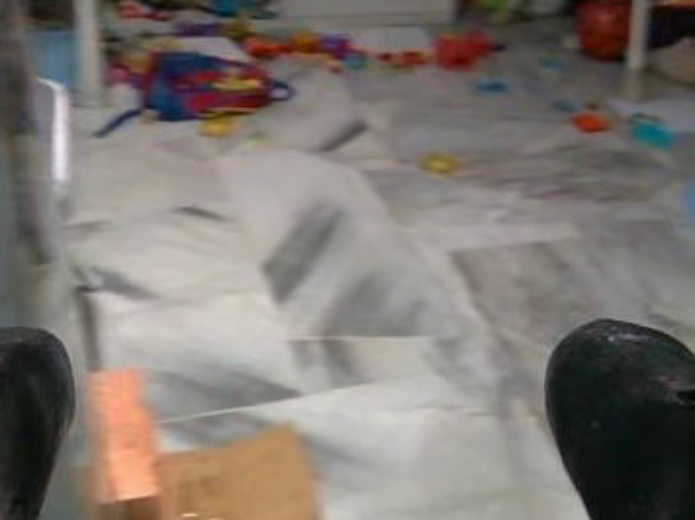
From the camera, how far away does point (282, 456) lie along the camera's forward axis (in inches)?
42.91

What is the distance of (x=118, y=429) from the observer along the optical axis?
876 mm

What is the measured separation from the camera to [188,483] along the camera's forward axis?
1.054 metres

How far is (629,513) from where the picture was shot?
87 mm

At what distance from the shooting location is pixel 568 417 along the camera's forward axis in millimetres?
100

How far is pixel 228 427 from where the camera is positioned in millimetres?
1157
